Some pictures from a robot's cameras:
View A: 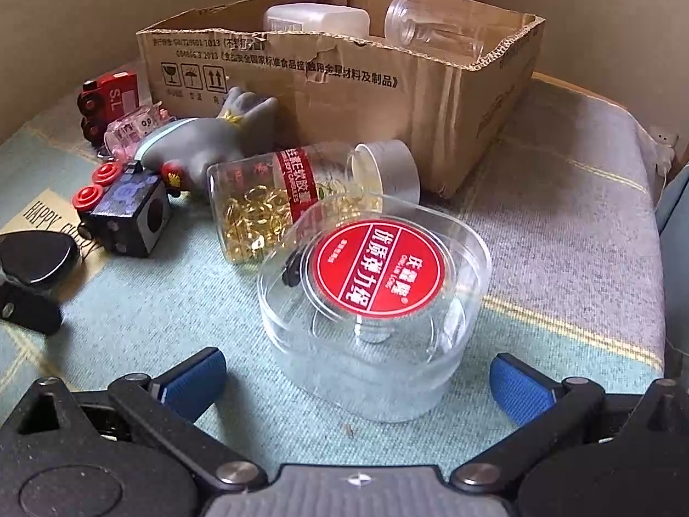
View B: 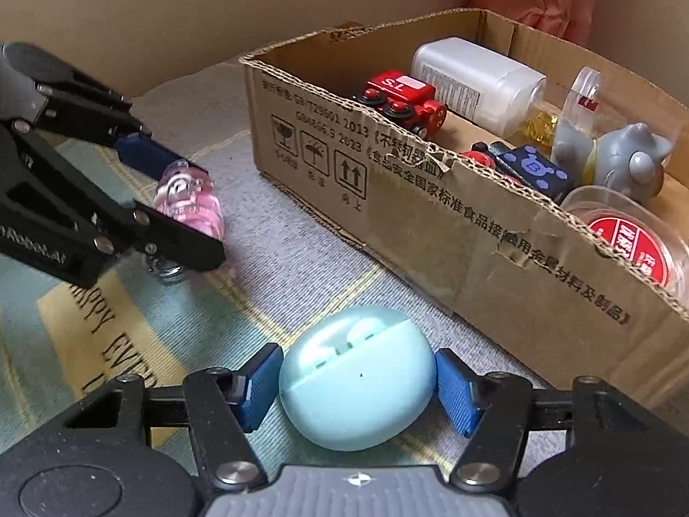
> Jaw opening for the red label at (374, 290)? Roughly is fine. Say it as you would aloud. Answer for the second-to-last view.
forty-five millimetres
